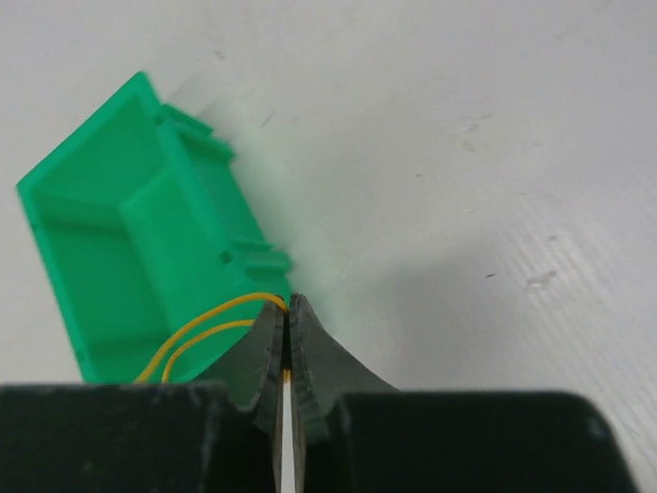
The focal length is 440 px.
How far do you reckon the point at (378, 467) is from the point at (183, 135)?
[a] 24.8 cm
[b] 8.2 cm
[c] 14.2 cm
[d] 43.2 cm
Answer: a
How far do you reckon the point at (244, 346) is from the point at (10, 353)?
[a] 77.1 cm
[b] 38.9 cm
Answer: b
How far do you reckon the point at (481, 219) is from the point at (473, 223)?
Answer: 0.5 cm
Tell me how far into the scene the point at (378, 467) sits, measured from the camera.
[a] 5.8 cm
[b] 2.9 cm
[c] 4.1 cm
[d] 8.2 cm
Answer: b
